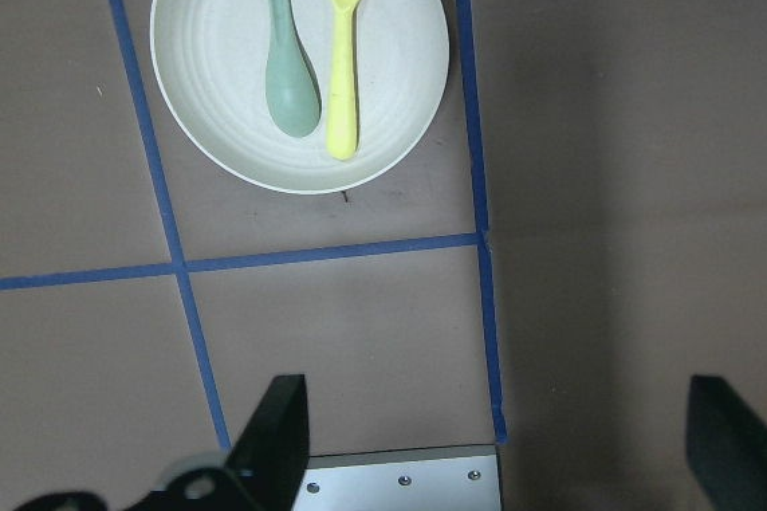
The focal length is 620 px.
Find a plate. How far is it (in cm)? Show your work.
Pixel: (215, 28)
Edges: (150, 41), (448, 41)
Size in pixels = 448 - 150 = 298 px
Real size ~ 20.1 cm
Distance from the camera = focal length * real size / size in pixels = 620 * 20.1 / 298 = 41.8 cm
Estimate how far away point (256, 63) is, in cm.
44.4
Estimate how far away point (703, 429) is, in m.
0.137
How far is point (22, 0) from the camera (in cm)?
43.1
